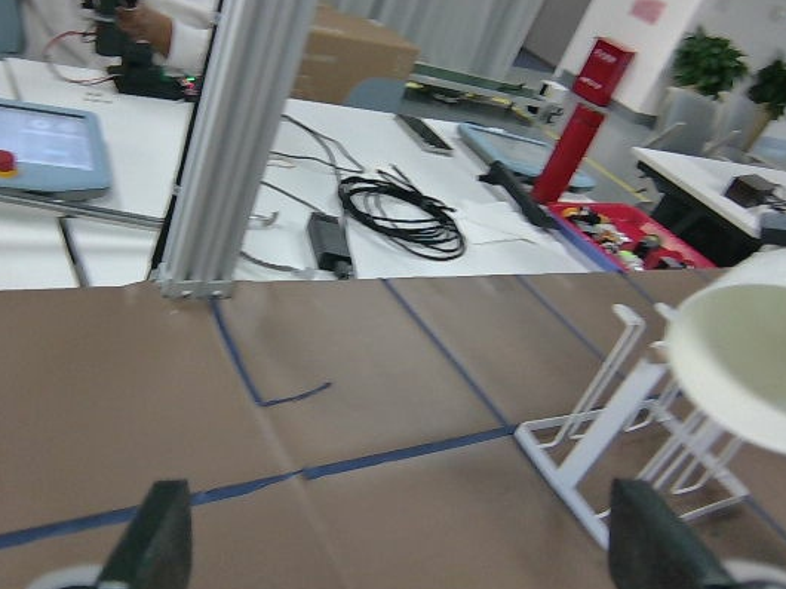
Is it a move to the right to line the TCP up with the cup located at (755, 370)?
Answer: Yes
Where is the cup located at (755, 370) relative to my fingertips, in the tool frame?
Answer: Right 20.7 cm, down 3.5 cm, forward 21.7 cm
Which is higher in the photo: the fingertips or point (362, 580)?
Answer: The fingertips
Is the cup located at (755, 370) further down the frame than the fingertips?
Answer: No
